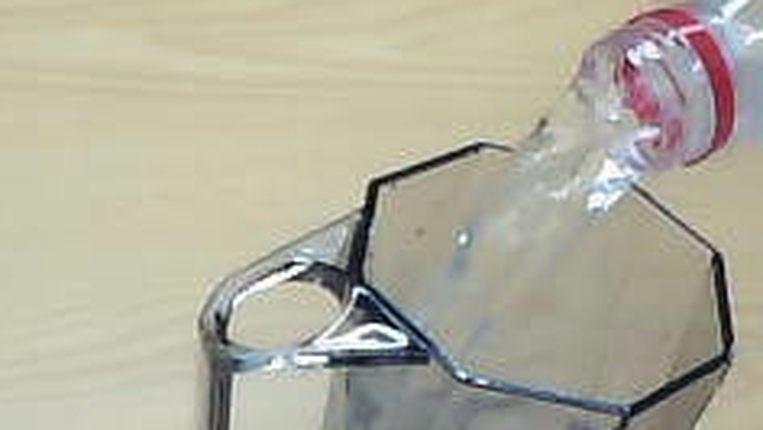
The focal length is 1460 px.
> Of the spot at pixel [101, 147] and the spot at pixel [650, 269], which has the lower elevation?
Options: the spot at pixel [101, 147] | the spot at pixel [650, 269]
the spot at pixel [101, 147]
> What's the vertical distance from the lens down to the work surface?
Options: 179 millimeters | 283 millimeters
283 millimeters
